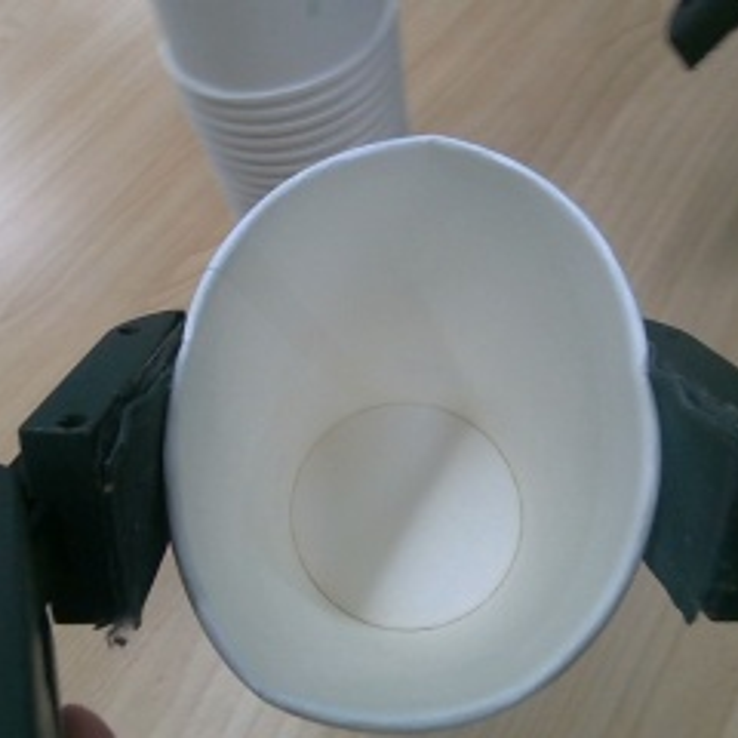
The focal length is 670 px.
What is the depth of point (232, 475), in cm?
10.6
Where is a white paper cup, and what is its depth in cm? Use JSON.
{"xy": [410, 447], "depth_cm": 14.1}
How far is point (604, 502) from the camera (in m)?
0.095
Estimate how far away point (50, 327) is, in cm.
28.2
